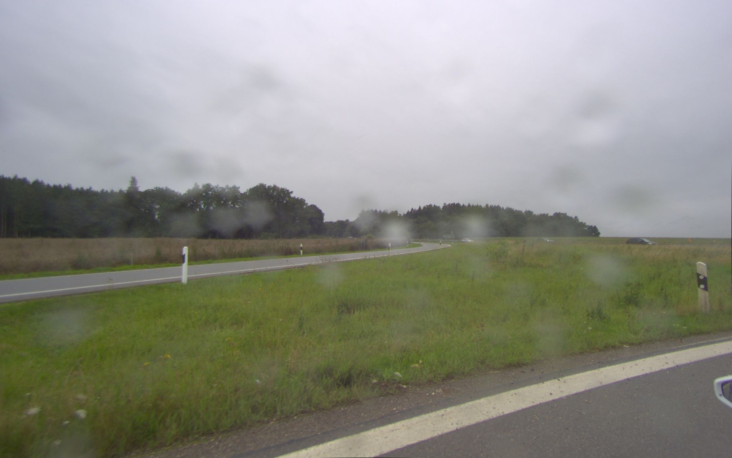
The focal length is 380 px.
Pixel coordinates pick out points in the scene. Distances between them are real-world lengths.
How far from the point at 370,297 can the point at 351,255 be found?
1152 centimetres

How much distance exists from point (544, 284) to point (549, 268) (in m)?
3.62

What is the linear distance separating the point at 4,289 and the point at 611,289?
14.4 m

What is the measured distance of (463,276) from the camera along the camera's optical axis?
1094 centimetres

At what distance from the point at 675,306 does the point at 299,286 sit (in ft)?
25.6

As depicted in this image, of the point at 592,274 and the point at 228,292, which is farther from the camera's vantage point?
the point at 592,274

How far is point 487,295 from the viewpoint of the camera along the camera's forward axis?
336 inches

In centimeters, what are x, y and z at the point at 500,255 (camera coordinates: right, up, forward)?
(557, -97, 1595)

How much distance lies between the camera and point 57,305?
7.29 m

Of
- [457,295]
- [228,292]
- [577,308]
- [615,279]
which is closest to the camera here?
[577,308]

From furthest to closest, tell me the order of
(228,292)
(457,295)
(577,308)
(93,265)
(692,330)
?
(93,265) → (228,292) → (457,295) → (577,308) → (692,330)

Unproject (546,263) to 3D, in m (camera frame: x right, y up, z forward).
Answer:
(6.73, -1.13, 14.16)

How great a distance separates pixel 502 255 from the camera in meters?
15.8

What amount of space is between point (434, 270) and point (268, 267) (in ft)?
23.5

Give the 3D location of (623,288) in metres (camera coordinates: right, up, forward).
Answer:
(5.82, -1.25, 8.60)

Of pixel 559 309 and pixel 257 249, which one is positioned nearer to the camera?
pixel 559 309

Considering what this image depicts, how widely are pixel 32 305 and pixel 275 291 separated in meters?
4.55

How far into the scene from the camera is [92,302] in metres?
7.69

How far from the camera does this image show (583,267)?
12.3 metres

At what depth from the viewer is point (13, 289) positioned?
29.6 feet

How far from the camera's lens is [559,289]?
363 inches

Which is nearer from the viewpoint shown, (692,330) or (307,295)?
(692,330)

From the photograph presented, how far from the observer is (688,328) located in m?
5.62
